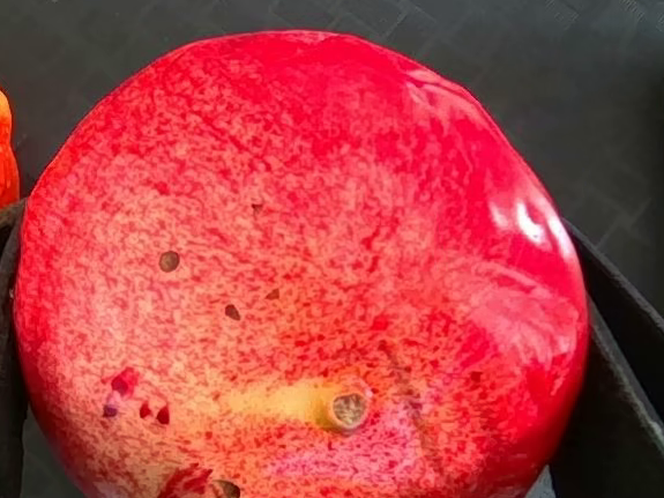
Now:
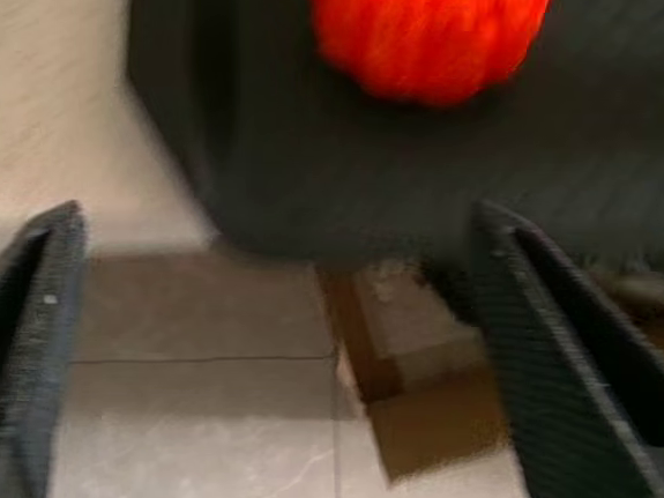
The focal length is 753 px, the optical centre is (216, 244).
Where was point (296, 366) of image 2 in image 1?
hidden
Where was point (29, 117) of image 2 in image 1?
out of view
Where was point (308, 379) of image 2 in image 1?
hidden
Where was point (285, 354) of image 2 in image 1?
hidden
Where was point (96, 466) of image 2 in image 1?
out of view
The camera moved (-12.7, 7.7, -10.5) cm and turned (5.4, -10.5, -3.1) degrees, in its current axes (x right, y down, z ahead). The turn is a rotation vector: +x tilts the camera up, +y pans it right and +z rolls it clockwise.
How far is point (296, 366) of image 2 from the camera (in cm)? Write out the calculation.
In image 1: hidden, so can't triangulate
Depth ≈ 111.9 cm
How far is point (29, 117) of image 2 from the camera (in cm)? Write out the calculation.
In image 1: out of view, so can't triangulate
Depth ≈ 34.9 cm
